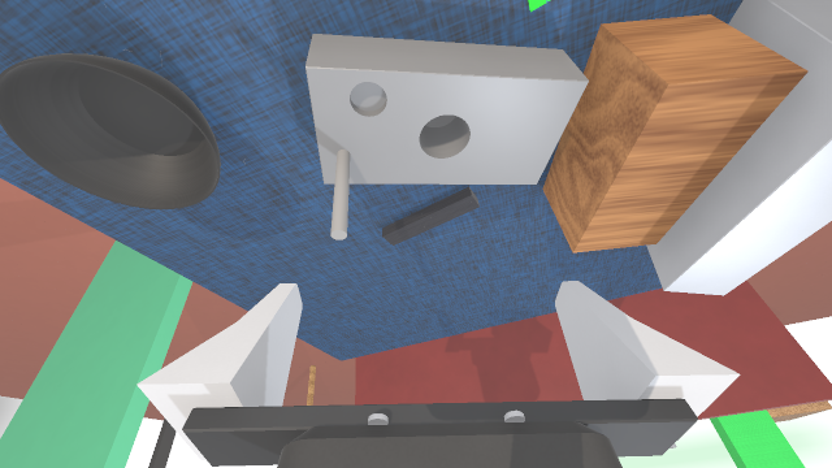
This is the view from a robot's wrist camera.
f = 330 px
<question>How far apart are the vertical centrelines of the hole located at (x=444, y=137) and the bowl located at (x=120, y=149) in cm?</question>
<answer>19</answer>
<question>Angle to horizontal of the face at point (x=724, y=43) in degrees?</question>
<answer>90</answer>
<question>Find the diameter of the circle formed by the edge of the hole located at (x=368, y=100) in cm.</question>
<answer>2</answer>
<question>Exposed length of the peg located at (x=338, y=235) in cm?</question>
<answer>6</answer>
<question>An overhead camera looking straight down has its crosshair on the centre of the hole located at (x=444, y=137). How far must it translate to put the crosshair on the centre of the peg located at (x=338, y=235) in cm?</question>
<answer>6</answer>
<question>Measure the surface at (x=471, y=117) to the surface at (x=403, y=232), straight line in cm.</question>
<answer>15</answer>
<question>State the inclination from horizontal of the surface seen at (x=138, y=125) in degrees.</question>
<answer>0</answer>
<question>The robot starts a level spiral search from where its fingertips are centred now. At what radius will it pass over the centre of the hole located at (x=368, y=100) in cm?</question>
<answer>3</answer>
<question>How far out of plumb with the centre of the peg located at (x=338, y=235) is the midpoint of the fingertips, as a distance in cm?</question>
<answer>4</answer>
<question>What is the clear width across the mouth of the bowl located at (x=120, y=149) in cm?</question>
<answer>10</answer>
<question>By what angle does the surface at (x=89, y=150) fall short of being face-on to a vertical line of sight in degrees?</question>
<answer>60</answer>
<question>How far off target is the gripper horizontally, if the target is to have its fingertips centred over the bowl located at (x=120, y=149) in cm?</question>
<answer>17</answer>
